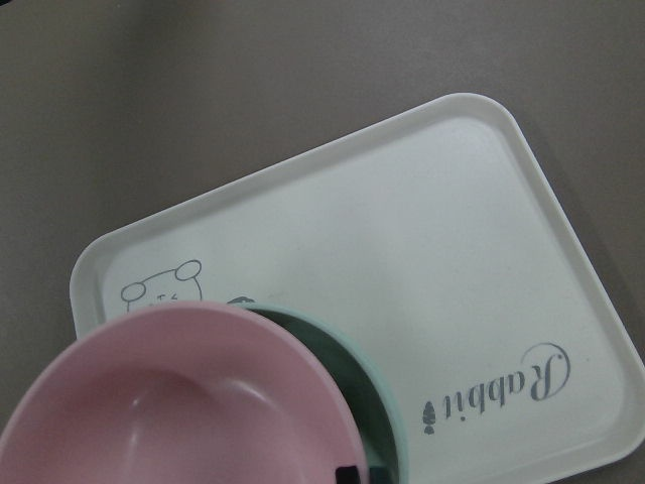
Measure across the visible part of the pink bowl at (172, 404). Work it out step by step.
Physical span ≈ 12.2 cm
Edge pixels: (26, 392), (340, 392)
Apparent span = 340 - 26 = 314 px
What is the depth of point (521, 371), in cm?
25.7
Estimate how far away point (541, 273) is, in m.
0.268
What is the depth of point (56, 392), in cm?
18.6
